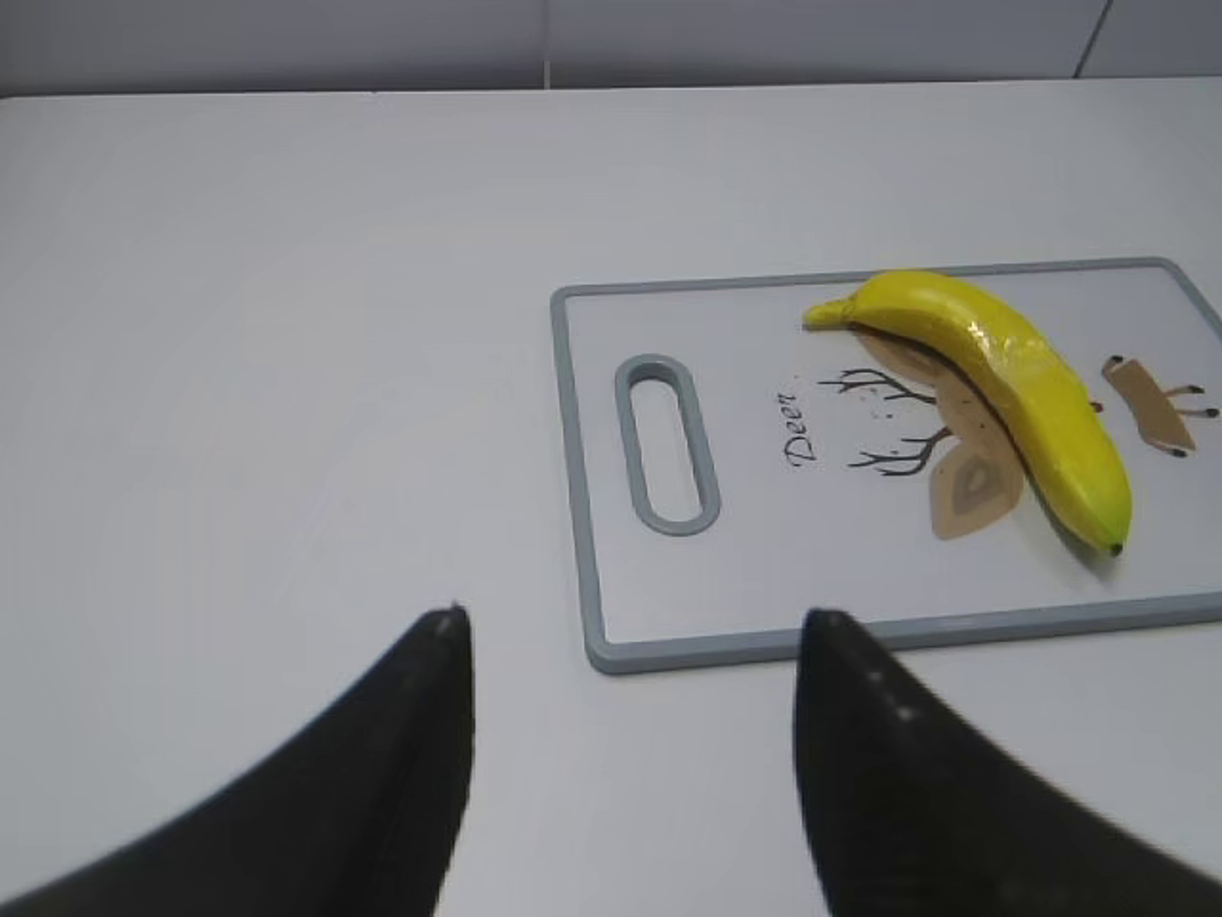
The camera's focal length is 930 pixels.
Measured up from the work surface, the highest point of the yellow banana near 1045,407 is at 0.041 m.
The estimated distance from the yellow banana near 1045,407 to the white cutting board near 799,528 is 0.125 m.
